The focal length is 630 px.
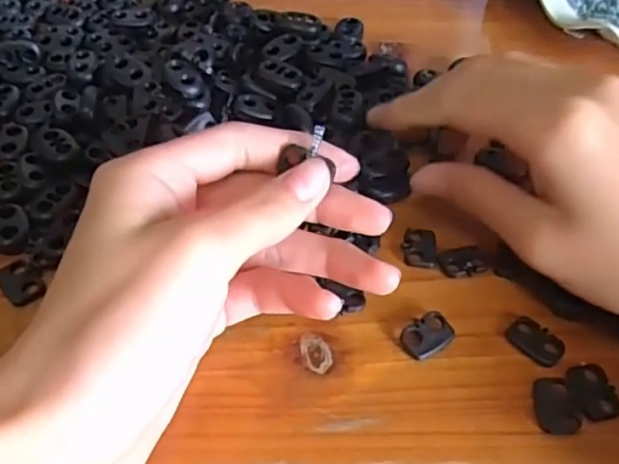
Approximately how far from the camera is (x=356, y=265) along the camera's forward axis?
0.625ft

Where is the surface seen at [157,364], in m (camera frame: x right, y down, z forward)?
(-0.037, 0.032, 0.153)

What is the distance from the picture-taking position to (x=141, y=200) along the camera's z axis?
6.58 inches

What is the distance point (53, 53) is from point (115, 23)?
37 millimetres

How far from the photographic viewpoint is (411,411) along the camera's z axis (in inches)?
7.86

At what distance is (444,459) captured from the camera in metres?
0.189

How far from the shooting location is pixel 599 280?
0.632 ft

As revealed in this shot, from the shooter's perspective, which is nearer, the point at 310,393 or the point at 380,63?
the point at 310,393

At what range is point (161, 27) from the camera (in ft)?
1.061

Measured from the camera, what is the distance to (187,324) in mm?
158

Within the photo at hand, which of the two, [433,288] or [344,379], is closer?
[344,379]

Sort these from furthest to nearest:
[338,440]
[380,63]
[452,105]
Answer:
[380,63] > [452,105] > [338,440]

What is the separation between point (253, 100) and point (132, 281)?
14.5cm

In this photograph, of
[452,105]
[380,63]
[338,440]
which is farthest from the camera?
[380,63]

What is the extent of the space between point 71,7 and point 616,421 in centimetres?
31.4

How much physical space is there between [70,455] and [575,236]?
15.1 centimetres

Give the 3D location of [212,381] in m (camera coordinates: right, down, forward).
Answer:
(-0.031, 0.048, 0.202)

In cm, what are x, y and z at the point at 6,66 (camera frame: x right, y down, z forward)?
(-14.1, -7.7, 29.3)

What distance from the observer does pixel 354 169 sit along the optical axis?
0.204m

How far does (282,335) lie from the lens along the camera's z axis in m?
0.215

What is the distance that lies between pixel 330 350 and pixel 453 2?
242 mm

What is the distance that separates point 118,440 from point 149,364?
1.9 centimetres

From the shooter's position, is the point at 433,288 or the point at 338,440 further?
the point at 433,288
